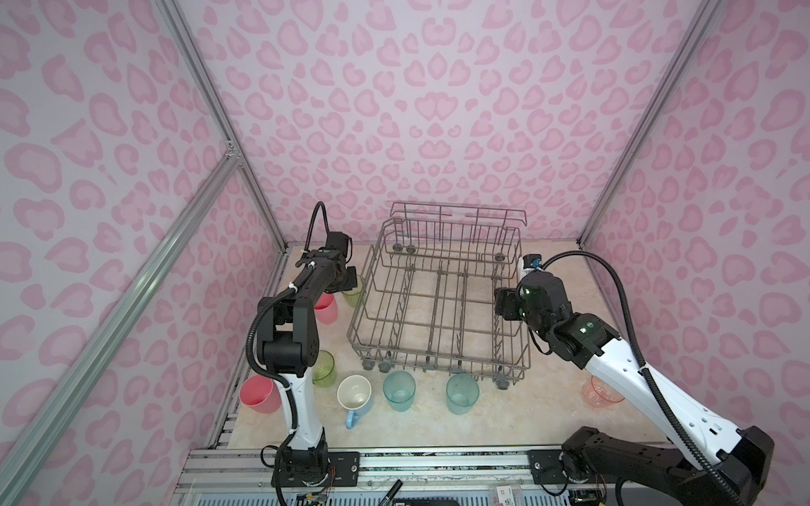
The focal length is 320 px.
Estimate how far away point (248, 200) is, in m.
1.050
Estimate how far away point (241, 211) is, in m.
1.012
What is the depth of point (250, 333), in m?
0.474
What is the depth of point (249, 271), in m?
1.063
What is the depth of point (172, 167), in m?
0.733
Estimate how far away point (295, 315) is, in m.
0.547
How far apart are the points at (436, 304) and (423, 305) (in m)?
0.056
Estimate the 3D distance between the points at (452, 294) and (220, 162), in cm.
79.6
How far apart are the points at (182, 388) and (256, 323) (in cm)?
47.2
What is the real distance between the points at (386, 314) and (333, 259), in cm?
32.8
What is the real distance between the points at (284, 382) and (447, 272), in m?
0.663
